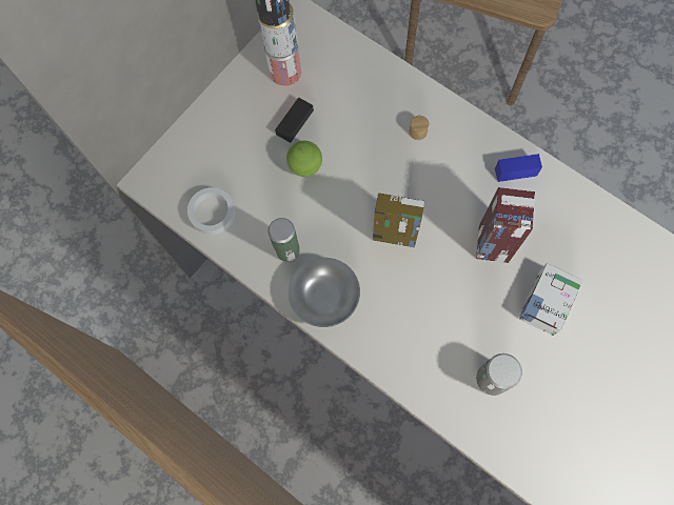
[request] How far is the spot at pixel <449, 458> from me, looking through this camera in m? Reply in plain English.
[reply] 2.07 m from the camera.
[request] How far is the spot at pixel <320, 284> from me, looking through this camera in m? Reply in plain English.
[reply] Roughly 1.46 m.
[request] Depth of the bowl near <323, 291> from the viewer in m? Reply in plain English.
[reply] Looks like 1.45 m.
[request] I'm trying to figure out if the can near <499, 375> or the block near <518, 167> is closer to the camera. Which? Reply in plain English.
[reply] The can sits closer.
